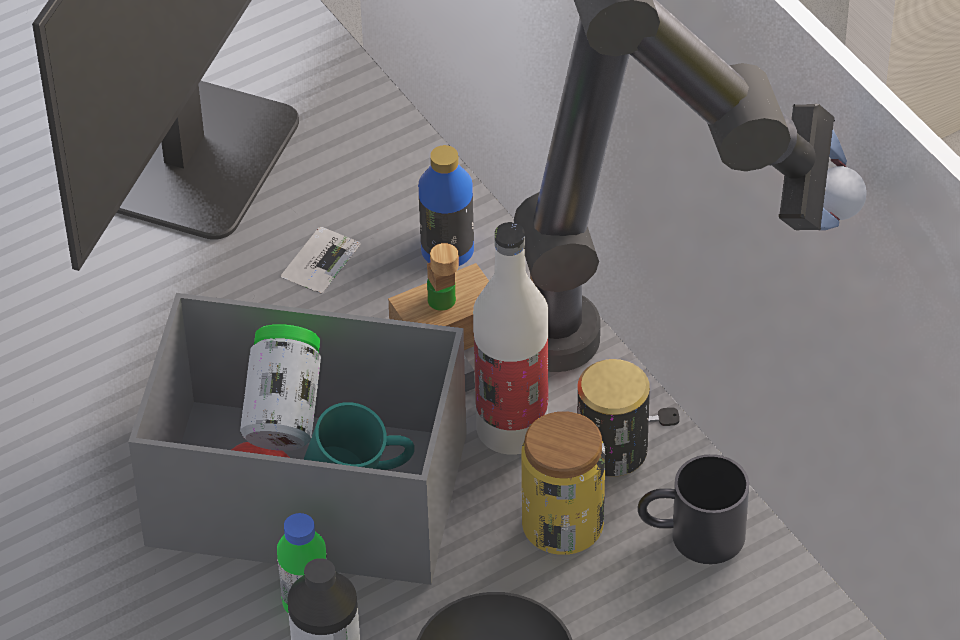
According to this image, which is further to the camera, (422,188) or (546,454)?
(422,188)

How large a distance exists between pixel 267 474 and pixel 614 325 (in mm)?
1119

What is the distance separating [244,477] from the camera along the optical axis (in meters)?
3.247

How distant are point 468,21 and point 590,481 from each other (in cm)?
115.2

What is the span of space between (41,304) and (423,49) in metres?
1.014

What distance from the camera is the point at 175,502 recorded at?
3298 millimetres

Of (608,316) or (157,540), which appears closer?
(157,540)

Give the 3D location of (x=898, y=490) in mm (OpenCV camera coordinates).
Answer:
(480, 195, 3754)

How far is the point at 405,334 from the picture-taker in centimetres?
334.1

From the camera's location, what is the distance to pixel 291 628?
10.519 ft

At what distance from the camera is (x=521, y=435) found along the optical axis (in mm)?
3414

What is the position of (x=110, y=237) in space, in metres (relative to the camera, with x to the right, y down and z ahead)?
(-0.412, -0.092, 3.650)

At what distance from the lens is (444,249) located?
3461mm

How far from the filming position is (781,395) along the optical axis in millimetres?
3920

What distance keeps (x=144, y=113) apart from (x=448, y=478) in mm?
531

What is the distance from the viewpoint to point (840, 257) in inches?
143.00

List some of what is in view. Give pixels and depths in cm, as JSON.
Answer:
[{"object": "jar", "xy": [563, 483], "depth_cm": 325.5}, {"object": "mug", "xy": [705, 509], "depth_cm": 337.9}]

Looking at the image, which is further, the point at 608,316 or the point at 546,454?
the point at 608,316
